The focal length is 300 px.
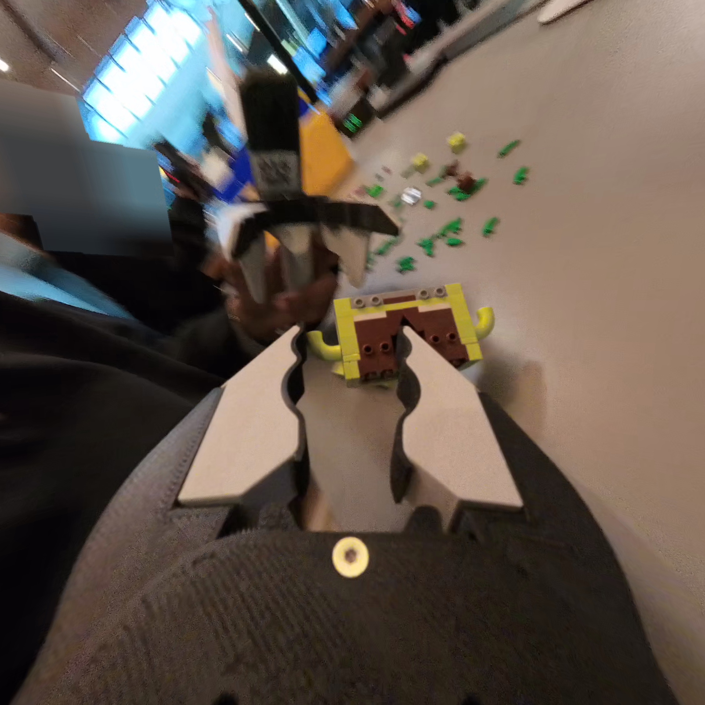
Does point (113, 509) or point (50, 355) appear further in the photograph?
point (50, 355)

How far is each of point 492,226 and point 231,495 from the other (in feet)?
0.79

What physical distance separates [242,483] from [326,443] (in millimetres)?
164

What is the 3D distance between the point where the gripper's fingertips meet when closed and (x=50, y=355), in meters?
0.30

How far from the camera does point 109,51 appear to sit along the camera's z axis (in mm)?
4282

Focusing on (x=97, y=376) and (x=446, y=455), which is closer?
(x=446, y=455)

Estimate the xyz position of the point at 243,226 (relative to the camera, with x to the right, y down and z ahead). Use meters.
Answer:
(-0.059, -0.068, 0.159)

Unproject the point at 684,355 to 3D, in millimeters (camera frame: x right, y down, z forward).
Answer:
(126, 1, 112)

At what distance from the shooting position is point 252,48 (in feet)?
15.01

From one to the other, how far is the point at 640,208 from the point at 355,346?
16.6 centimetres

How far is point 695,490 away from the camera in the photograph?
0.307 feet

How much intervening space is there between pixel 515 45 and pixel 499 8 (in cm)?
22.1

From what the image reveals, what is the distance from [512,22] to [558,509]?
0.65 m

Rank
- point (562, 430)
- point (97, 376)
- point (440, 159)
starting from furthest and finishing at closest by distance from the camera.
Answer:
point (440, 159) > point (97, 376) > point (562, 430)

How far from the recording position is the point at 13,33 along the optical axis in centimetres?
359.9

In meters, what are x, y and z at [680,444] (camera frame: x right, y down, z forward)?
(0.112, 0.031, 0.101)

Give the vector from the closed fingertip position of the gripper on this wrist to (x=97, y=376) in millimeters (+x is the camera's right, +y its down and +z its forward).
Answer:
(-224, 36, 107)

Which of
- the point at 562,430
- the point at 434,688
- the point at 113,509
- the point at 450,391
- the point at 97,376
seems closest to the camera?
the point at 434,688

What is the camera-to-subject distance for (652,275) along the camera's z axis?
13.4cm

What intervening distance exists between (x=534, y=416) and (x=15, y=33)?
265.33 inches

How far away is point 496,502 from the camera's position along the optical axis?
62mm

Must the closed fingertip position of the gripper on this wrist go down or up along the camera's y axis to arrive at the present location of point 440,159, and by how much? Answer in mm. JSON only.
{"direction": "up", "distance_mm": 210}

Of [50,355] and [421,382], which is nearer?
[421,382]

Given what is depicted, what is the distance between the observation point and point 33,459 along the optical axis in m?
0.20

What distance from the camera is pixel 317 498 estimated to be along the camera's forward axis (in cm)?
20.9

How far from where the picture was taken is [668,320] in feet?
0.40

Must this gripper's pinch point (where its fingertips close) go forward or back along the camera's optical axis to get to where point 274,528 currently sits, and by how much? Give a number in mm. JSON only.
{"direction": "back", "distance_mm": 96}
